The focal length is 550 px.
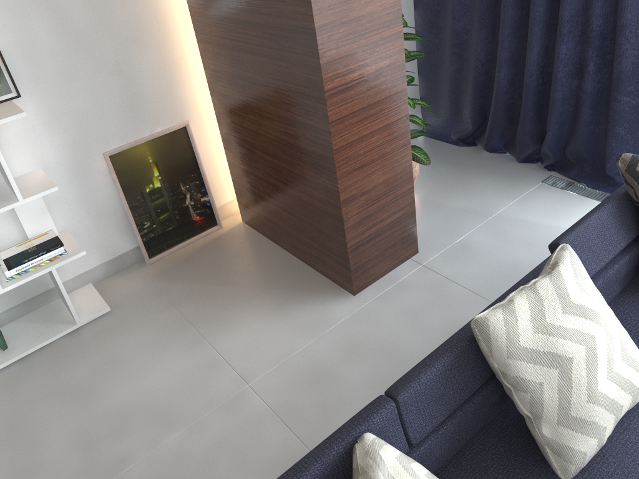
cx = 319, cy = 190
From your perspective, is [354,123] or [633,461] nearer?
[633,461]

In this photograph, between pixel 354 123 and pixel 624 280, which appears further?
pixel 354 123

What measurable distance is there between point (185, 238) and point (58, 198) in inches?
29.2

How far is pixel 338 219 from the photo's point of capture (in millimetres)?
2481

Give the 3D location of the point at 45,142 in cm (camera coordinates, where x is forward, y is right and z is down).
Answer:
(268, -133, -23)

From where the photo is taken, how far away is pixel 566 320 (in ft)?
4.87

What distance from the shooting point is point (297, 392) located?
87.0 inches

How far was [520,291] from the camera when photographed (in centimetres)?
154

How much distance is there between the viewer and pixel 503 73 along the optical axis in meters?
3.38

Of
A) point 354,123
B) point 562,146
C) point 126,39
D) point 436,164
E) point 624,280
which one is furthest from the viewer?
point 436,164

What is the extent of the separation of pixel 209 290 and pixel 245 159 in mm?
720

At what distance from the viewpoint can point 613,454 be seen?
1.47m

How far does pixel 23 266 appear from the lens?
253 centimetres

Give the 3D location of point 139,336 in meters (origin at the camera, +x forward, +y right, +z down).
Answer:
(2.64, -0.86, 0.70)

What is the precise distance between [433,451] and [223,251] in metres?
1.92

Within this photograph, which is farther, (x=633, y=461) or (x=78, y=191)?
(x=78, y=191)

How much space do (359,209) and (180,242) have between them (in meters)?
1.27

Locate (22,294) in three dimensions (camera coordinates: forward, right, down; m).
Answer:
(2.83, -1.53, 0.53)

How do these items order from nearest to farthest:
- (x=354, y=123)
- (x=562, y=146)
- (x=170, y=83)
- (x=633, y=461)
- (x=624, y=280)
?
(x=633, y=461) < (x=624, y=280) < (x=354, y=123) < (x=170, y=83) < (x=562, y=146)

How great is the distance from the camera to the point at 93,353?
258 cm

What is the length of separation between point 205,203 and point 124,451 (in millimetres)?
1515

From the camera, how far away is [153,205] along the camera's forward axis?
10.2ft

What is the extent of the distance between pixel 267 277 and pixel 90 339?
902 mm
